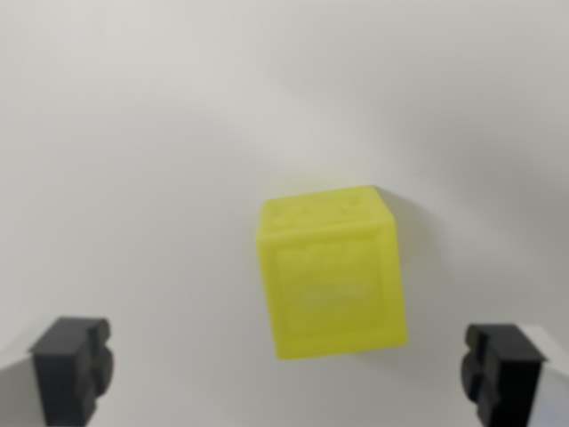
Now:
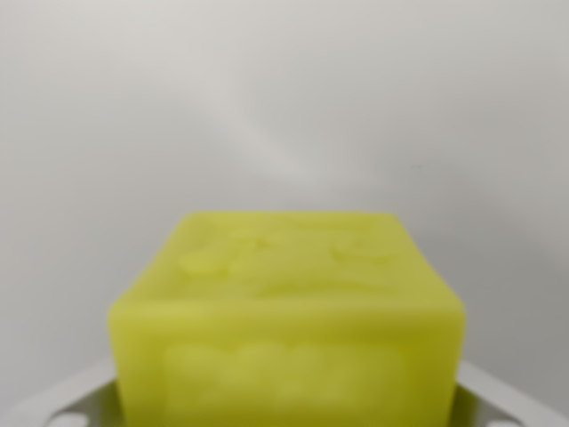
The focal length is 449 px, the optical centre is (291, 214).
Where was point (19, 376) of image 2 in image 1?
[130, 385]
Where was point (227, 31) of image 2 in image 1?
[253, 97]
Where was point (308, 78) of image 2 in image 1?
[321, 120]
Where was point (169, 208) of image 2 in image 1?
[228, 237]
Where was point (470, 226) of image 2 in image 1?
[470, 213]
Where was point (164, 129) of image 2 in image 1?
[215, 178]
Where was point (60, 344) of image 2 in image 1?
[160, 355]
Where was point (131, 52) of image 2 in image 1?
[183, 125]
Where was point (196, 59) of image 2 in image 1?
[232, 121]
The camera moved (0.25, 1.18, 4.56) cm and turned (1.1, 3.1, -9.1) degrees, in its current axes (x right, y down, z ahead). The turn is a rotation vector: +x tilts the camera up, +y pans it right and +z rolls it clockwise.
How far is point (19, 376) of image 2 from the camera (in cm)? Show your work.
In image 1: (130, 385)
Lens distortion: small
With the camera's turn undone = (130, 385) rotated by (-1.1, -3.1, 9.1) degrees = (74, 368)
Disparity in x = 74 - 19 = 55 px
Pixels from centre = 74 - 291 = -217 px
Depth = (focal length × move right - pixels from centre × move ahead) / disparity = (449 × 0.25 - (-217) × 4.56) / 55 = (112.25 - (-989.52)) / 55 = 1101.77 / 55 = 20.0 cm
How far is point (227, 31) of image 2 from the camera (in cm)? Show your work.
In image 1: (253, 97)
Lens distortion: small
With the camera's turn undone = (253, 97) rotated by (-1.1, -3.1, 9.1) degrees = (247, 99)
Disparity in y = 99 - 31 = 68 px
Pixels from centre = 99 - 214 = -115 px
Depth = (focal length × move down - pixels from centre × move ahead) / disparity = (449 × 1.18 - (-115) × 4.56) / 68 = (529.82 - (-524.4)) / 68 = 1054.22 / 68 = 15.5 cm
